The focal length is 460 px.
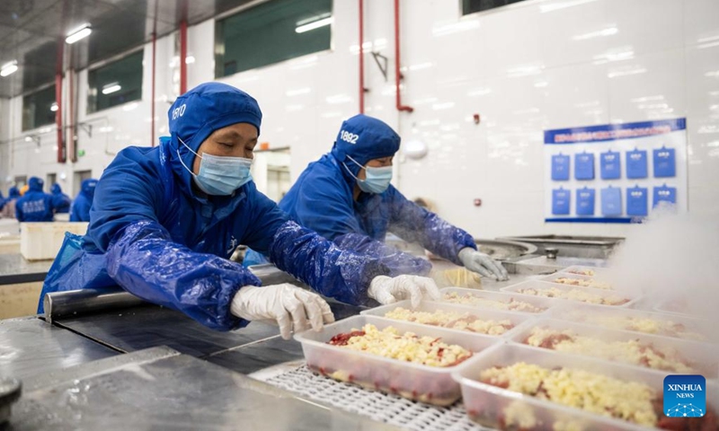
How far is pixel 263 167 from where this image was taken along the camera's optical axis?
268 inches

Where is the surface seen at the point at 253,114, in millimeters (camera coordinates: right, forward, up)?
(-357, 1554, 341)

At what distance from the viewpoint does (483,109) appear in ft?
15.1

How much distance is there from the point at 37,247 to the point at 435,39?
4.10 metres

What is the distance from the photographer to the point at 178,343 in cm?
119

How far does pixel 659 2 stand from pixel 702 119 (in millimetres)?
1014

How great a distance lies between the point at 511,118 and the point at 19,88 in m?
11.6

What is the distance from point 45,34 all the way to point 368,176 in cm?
758

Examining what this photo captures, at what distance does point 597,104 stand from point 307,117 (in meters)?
3.38

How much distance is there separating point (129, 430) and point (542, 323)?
0.90 metres

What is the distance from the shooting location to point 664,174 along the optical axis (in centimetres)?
367

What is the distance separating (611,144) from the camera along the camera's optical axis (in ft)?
12.9

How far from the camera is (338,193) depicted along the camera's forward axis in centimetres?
223

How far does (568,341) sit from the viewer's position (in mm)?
976

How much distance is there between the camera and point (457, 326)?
1138 millimetres

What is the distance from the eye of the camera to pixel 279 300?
1.07m

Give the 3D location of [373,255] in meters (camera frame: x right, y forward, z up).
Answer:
(0.06, 1.90, -0.17)

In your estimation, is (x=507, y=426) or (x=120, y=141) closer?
(x=507, y=426)

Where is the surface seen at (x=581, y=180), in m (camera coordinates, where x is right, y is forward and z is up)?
(1.97, 4.10, 0.32)

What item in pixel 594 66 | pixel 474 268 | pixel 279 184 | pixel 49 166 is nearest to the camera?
pixel 474 268

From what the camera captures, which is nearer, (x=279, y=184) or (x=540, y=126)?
(x=540, y=126)

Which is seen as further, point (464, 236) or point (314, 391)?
point (464, 236)

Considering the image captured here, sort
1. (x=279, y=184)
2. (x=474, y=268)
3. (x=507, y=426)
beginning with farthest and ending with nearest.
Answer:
(x=279, y=184) → (x=474, y=268) → (x=507, y=426)
